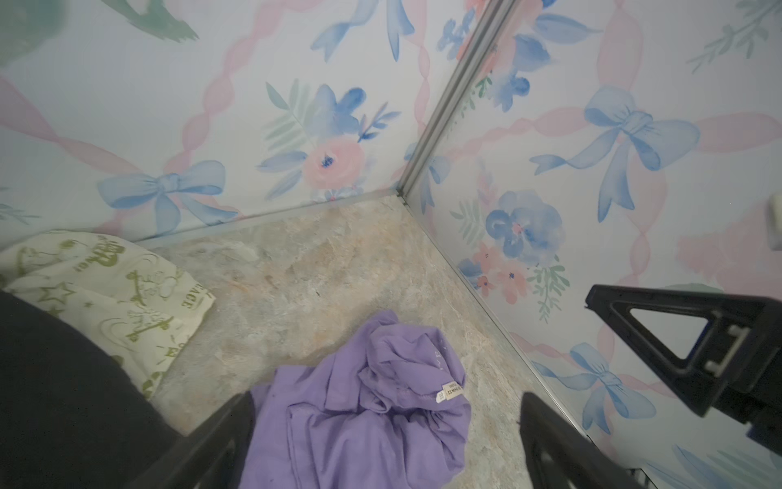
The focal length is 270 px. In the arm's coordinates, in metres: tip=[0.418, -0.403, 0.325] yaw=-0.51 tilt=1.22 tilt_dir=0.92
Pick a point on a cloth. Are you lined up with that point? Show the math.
Cloth: pixel (354, 425)
Spot straight below the gripper: (284, 479)
Gap right in the picture: about 0.069 m
Gap up in the picture: about 0.049 m
Picture right, in the arm's axes = (cos(yaw), sin(yaw)) = (cos(-0.51), sin(-0.51)) = (0.873, -0.488)
Picture up, in the arm's axes = (-sin(yaw), cos(yaw)) = (0.488, 0.873)
Move = gap right * picture right + gap up * picture up = 0.069 * (0.873, -0.488) + 0.049 * (0.488, 0.873) = (0.084, 0.009) m
New position = tip + move = (0.418, -0.403) + (0.084, 0.009) = (0.502, -0.394) m
Length of the move = sqrt(0.084^2 + 0.009^2) = 0.084 m
Lined up (within 0.02 m)? 0.084 >= 0.02, so no
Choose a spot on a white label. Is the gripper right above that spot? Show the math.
White label: pixel (452, 389)
Spot straight below the gripper: (284, 479)
Gap right in the picture: about 0.187 m
Gap up in the picture: about 0.086 m
Picture right, in the arm's axes = (cos(yaw), sin(yaw)) = (cos(-0.51), sin(-0.51)) = (0.873, -0.488)
Picture up, in the arm's axes = (-sin(yaw), cos(yaw)) = (0.488, 0.873)
Move = gap right * picture right + gap up * picture up = 0.187 * (0.873, -0.488) + 0.086 * (0.488, 0.873) = (0.205, -0.016) m
New position = tip + move = (0.418, -0.403) + (0.205, -0.016) = (0.623, -0.419) m
Length of the move = sqrt(0.205^2 + (-0.016)^2) = 0.206 m
Lined up (within 0.02 m)? 0.206 >= 0.02, so no
